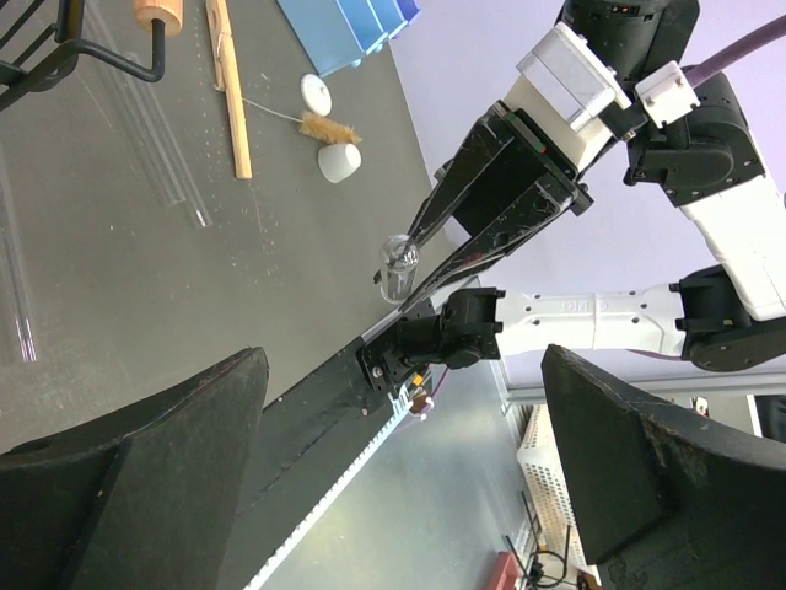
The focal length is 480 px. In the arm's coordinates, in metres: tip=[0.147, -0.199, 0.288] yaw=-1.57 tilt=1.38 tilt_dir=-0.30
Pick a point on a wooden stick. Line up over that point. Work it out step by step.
Wooden stick: at (230, 92)
Spot straight below the gripper: (34, 411)
Error right in the picture ≈ 0.085 m
Error up in the picture ≈ 0.304 m
Picture right, in the arm's axes = (cos(yaw), sin(yaw)) = (cos(-1.57), sin(-1.57)) = (0.001, -1.000)
Picture up, in the arm's axes = (-sin(yaw), cos(yaw)) = (1.000, 0.001)
Move = error right × picture right + error up × picture up = 0.085 × (0.001, -1.000) + 0.304 × (1.000, 0.001) = (0.304, -0.085) m
Goal = tip + move = (0.147, -0.199) + (0.304, -0.085) = (0.451, -0.284) m
Length of the move = √(0.304² + (-0.085)²) = 0.316 m
Lined up already (within 0.02 m)? 0.316 ≥ 0.02, so no
